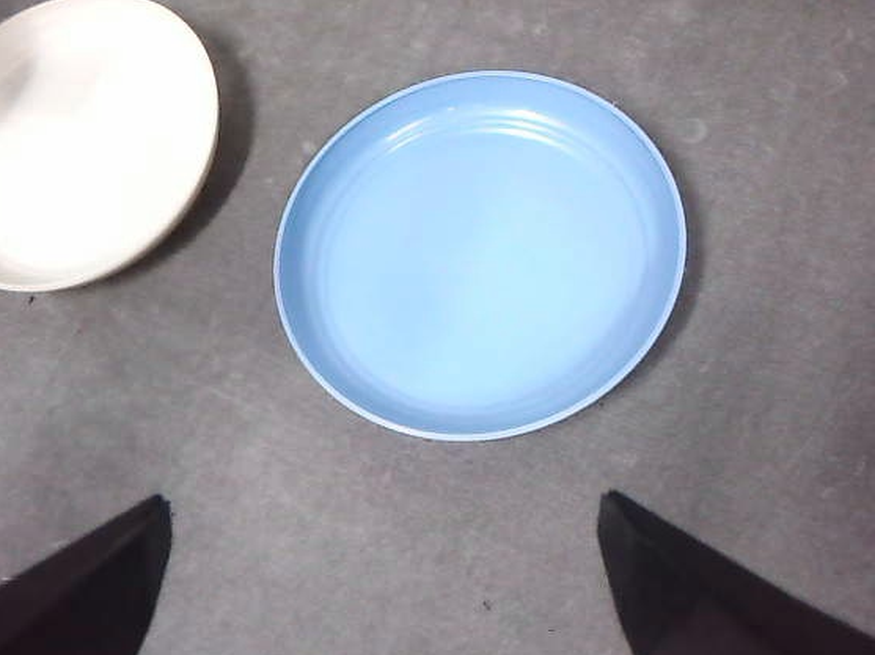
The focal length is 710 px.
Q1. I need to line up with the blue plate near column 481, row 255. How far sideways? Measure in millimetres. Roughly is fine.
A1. Right 50 mm

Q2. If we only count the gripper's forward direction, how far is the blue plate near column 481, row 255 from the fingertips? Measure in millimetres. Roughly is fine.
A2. Approximately 258 mm

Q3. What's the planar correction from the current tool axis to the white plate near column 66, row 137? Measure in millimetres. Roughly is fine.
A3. Left 201 mm, then up 33 mm

